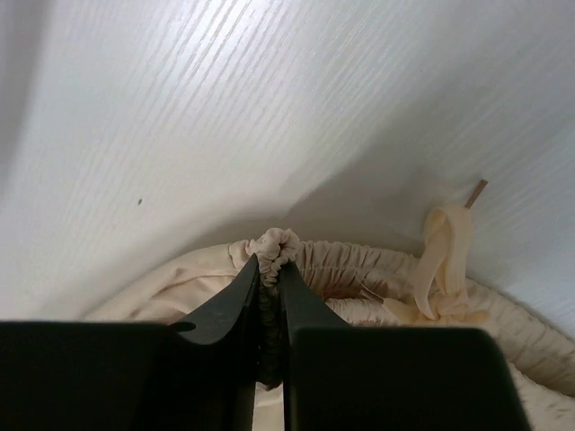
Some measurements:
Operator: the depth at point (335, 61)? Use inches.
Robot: 5.2 in
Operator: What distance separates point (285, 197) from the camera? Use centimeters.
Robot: 16.9 cm
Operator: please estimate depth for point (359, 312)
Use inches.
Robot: 6.9 in
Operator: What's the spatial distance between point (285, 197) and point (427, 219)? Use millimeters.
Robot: 66 mm
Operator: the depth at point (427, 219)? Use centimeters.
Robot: 16.1 cm
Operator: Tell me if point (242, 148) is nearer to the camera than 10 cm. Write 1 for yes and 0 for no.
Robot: 0
